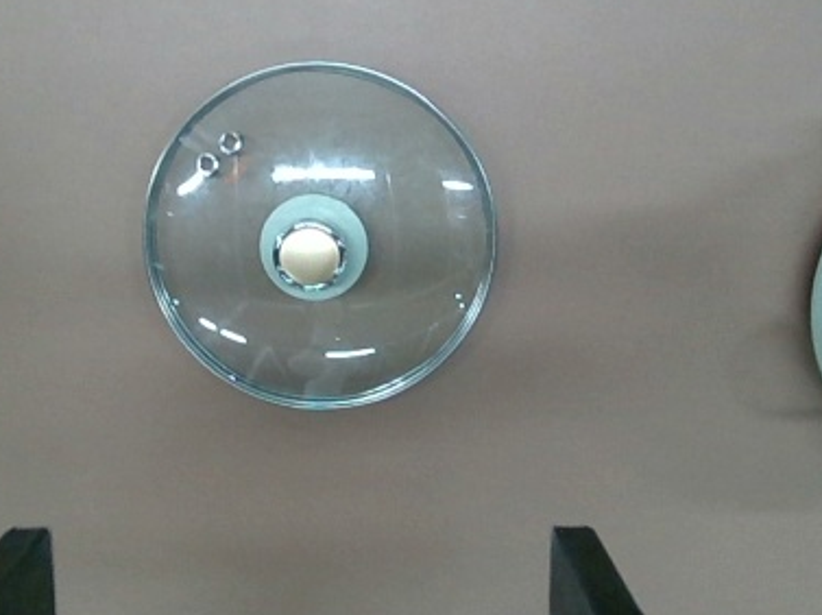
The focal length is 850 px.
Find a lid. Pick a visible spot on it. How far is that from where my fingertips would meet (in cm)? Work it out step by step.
Where the fingertips would meet: at (304, 547), depth ≈ 16.4 cm
Lid: at (319, 240), depth ≈ 54.3 cm
Ahead = object depth − fingertip depth = 54.3 − 16.4 = 37.9 cm
Right of the fingertips ≈ -1.4 cm
Down from the fingertips ≈ -5.4 cm
Straight-line distance = √(ahead² + right² + down²) = √(37.9² + (-1.4)² + (-5.4)²) = 38.3 cm
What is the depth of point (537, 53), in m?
0.56
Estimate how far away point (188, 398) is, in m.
0.60
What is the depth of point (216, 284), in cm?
58.8
